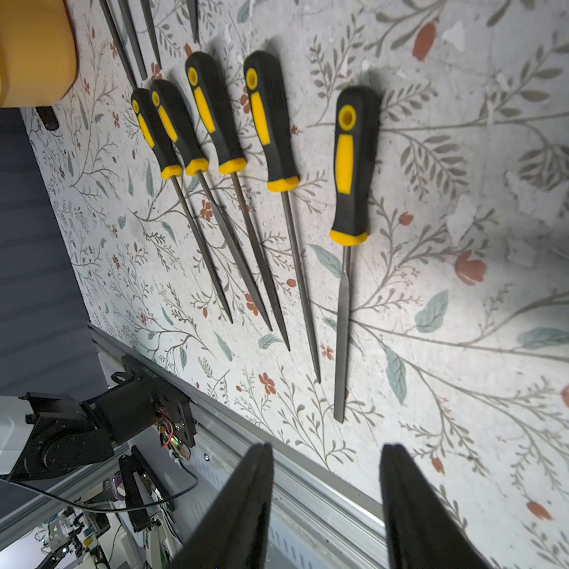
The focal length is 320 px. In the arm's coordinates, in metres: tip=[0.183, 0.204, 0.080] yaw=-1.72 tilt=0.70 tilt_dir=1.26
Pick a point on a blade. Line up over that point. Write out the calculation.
Blade: at (348, 250)
Where the gripper would land: (433, 348)
Error right in the picture: about -0.044 m
Error up in the picture: about 0.038 m
Picture right, in the arm's axes = (cos(yaw), sin(yaw)) = (cos(-1.72), sin(-1.72)) = (-0.149, -0.989)
Picture up, in the arm's axes = (-sin(yaw), cos(yaw)) = (0.989, -0.149)
Move = error right * picture right + error up * picture up = -0.044 * (-0.149, -0.989) + 0.038 * (0.989, -0.149) = (0.044, 0.038) m
New position = tip + move = (0.183, 0.204) + (0.044, 0.038) = (0.227, 0.242) m
Distance to move = sqrt(0.044^2 + 0.038^2) = 0.058 m
Lined up before moving (within 0.02 m)? 0.058 >= 0.02, so no
